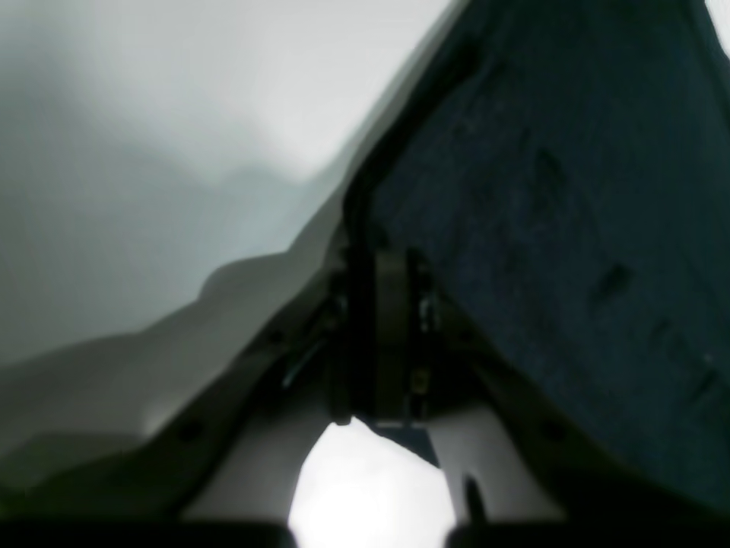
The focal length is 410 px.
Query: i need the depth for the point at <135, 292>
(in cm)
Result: 10.9 centimetres.
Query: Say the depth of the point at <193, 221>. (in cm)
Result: 11.6 centimetres.
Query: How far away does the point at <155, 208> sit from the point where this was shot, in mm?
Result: 111 millimetres.
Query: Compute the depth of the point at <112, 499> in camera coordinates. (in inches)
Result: 2.0 inches.
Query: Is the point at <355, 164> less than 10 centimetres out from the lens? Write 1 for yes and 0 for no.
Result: 0
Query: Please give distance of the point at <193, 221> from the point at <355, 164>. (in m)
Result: 0.052 metres.
